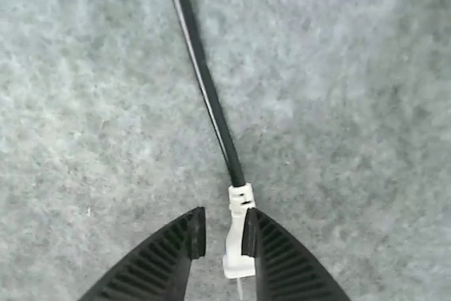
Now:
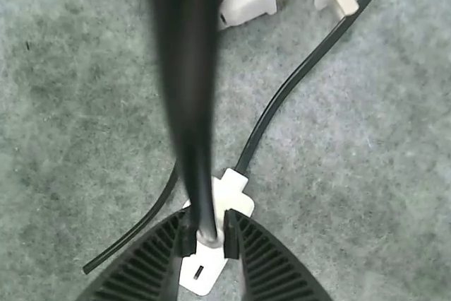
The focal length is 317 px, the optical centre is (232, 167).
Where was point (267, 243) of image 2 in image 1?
on the gripper
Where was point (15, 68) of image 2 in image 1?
out of view
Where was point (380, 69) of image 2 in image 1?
out of view
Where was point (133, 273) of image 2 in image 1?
on the gripper
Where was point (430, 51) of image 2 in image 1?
out of view
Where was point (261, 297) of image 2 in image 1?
on the gripper
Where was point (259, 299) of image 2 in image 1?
on the gripper
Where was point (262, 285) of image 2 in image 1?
on the gripper
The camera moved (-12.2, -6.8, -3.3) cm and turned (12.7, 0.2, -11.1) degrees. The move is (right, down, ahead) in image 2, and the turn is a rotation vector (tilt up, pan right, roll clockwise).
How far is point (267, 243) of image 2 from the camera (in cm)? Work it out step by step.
Match in image 1: it moves with the camera, so can't triangulate
Estimated depth: about 10.6 cm
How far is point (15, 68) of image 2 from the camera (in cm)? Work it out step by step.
Match in image 1: out of view, so can't triangulate
Estimated depth: about 13.9 cm
